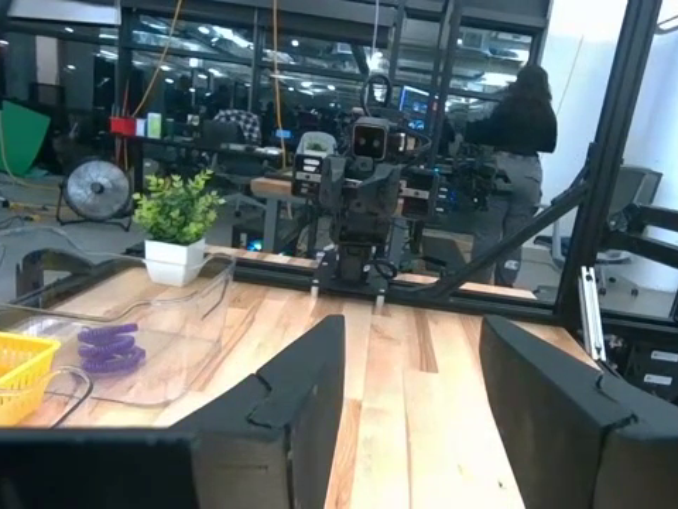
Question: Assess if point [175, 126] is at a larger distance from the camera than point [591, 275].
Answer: yes

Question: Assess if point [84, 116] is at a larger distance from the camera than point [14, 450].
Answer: yes

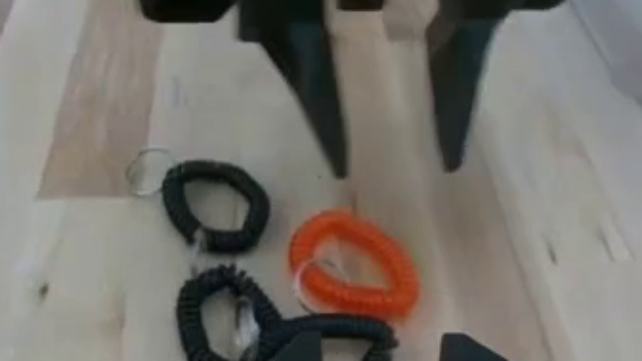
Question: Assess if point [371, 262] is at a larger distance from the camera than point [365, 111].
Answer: no

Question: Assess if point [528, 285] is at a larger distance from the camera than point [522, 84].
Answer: no

